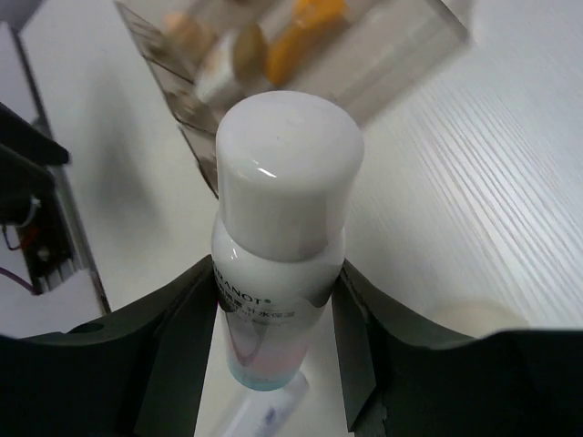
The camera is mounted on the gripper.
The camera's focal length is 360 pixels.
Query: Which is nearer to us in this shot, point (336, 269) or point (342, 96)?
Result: Point (336, 269)
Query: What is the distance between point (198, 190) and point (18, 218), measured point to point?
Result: 10.9 inches
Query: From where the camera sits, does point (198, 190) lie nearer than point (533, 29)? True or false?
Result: False
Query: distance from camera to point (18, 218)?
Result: 18.2 inches
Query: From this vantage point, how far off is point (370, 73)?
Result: 11.8 inches
